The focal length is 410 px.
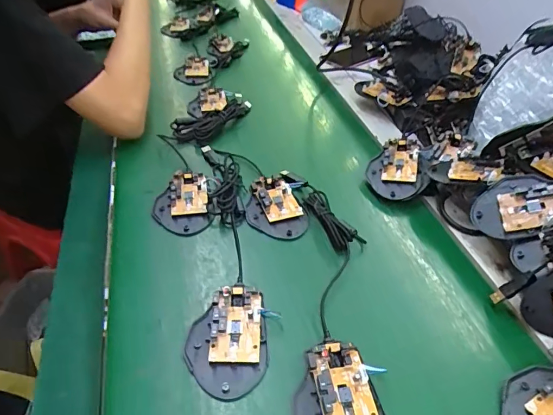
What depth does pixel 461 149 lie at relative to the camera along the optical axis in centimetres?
55.7

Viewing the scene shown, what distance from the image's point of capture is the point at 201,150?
0.600 meters

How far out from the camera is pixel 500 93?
53.4 centimetres

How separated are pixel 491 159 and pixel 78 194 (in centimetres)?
52.9

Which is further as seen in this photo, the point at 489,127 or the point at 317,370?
the point at 489,127

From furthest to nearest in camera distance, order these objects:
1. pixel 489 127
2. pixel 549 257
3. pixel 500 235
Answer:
1. pixel 489 127
2. pixel 500 235
3. pixel 549 257

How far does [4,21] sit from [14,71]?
0.073 m

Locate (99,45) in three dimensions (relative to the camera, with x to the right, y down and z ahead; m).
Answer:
(-0.406, -0.371, 0.933)

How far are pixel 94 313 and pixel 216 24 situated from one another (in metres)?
0.874

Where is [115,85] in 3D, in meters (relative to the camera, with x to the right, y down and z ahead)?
(-0.221, -0.168, 0.561)

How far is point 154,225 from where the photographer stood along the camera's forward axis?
501 mm

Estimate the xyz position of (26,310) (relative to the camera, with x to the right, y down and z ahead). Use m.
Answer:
(-0.531, 0.218, 0.866)

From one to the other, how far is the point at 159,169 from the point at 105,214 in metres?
0.097

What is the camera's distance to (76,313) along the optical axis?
400 mm

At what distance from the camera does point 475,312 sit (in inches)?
16.47

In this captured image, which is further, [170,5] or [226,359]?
[170,5]

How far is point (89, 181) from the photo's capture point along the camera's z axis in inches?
21.76

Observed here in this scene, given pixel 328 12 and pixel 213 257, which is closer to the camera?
pixel 213 257

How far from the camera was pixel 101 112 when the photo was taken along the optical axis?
1.929ft

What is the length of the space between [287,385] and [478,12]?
106.9cm

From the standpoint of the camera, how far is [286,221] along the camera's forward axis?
49.3 cm

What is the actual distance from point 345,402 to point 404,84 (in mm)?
523

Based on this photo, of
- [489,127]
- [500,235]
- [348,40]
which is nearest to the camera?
[500,235]
